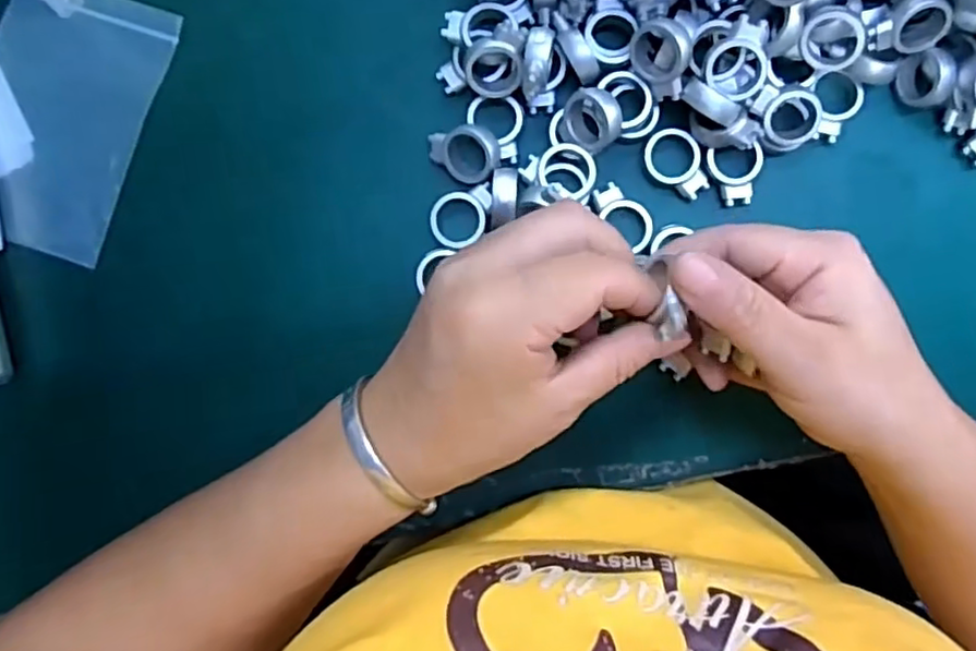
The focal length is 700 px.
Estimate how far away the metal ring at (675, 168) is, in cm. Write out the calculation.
Endpoints: (681, 129), (681, 197)
True size ≈ 3.1 cm
Size in pixels = 197 − 129 = 68 px
Depth = focal length × true size ÷ size in pixels = 700 × 3.1 ÷ 68 = 31.9 cm
